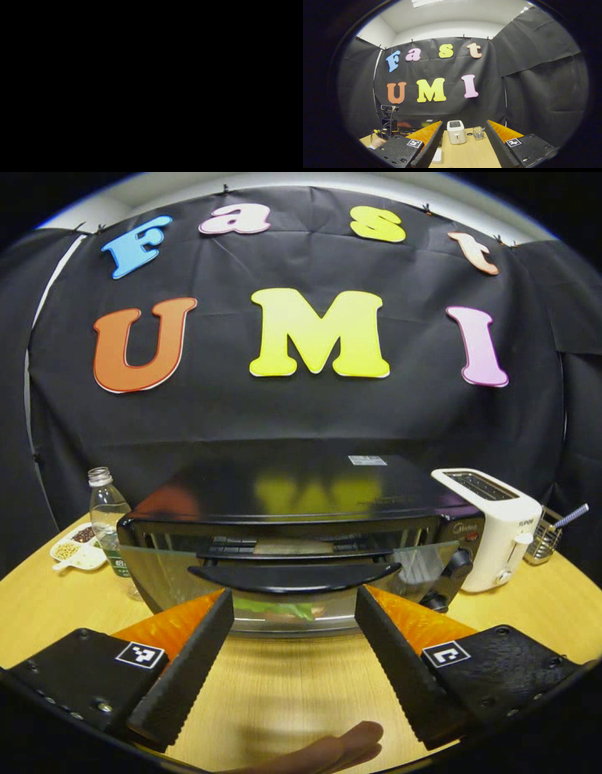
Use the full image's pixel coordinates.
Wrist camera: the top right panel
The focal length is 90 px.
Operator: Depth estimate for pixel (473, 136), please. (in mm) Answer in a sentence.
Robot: Pixel (473, 136) lies at roughly 580 mm from the camera.
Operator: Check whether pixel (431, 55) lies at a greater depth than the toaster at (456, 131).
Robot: Yep
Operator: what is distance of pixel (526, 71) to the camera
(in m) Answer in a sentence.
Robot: Pixel (526, 71) sits 0.572 m from the camera.
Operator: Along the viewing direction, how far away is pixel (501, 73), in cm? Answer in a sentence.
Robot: In this image, the depth of pixel (501, 73) is roughly 100.7 cm.
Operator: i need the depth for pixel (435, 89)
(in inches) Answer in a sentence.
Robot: The distance from the camera to pixel (435, 89) is 40.4 in.
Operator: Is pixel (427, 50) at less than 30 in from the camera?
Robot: Nope
